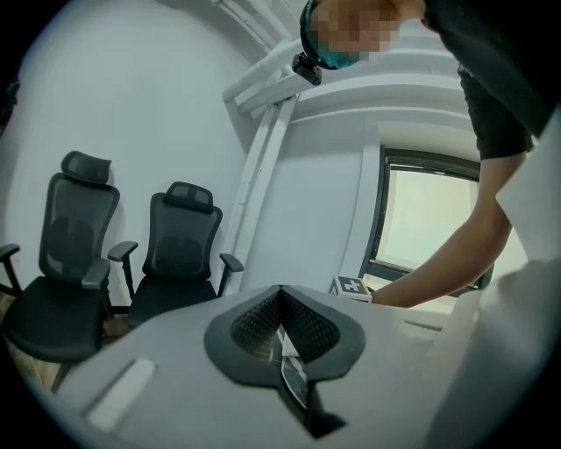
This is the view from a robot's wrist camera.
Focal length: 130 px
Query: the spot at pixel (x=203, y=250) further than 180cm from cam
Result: Nope
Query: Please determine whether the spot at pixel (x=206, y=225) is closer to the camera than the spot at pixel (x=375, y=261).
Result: Nope
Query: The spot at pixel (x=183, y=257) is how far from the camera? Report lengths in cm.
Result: 80.5
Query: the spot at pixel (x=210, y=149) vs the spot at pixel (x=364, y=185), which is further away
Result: spot at pixel (x=210, y=149)
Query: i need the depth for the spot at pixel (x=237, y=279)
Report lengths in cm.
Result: 83.2
